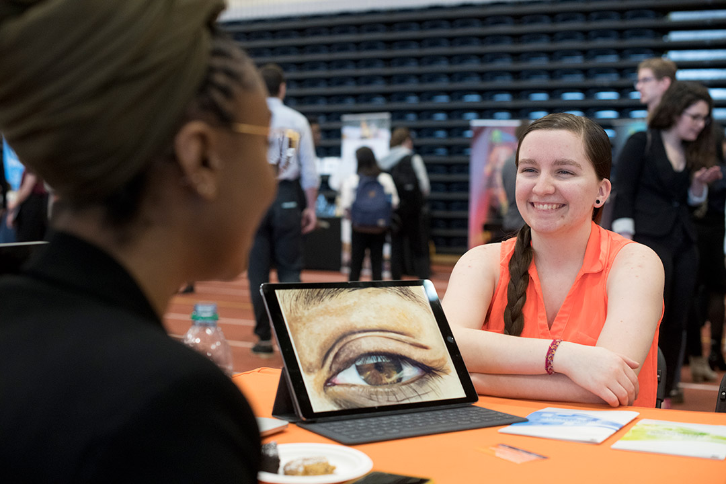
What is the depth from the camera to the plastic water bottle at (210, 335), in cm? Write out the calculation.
Opposite edges: (206, 303), (230, 377)
Actual size across the view ≈ 21.2 cm
Apparent size = sqrt((230 - 206)^2 + (377 - 303)^2) = 78 px
Focal length ≈ 710 px
Distance from the camera = focal length * actual size / apparent size = 710 * 21.2 / 78 = 193.0 cm
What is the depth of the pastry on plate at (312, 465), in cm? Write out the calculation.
Opposite edges: (282, 469), (335, 466)
Actual size across the view ≈ 7.7 cm
Apparent size = sqrt((335 - 282)^2 + (469 - 466)^2) = 53 px
Distance from the camera = focal length * actual size / apparent size = 710 * 7.7 / 53 = 103.2 cm
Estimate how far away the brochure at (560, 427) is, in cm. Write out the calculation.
Opposite edges: (498, 430), (638, 412)
Actual size across the view ≈ 26.5 cm
Apparent size = sqrt((638 - 498)^2 + (430 - 412)^2) = 141 px
Distance from the camera = focal length * actual size / apparent size = 710 * 26.5 / 141 = 133.4 cm
